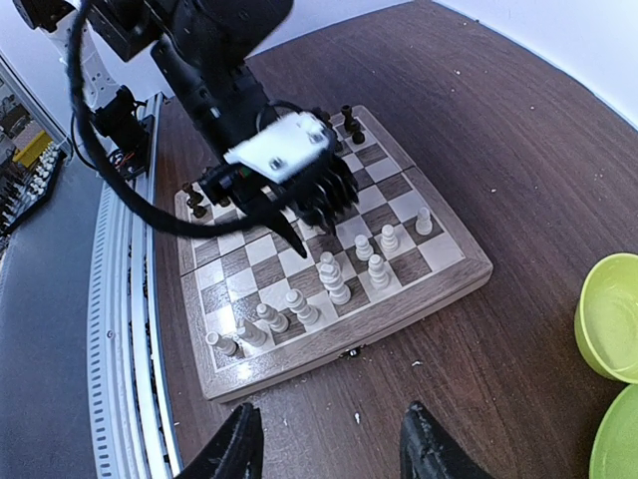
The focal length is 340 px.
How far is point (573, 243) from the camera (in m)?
0.283
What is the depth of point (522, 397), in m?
0.227
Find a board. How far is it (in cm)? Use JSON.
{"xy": [235, 271], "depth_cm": 33.9}
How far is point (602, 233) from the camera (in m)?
0.278
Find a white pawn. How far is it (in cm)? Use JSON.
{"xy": [306, 313], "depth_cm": 28.7}
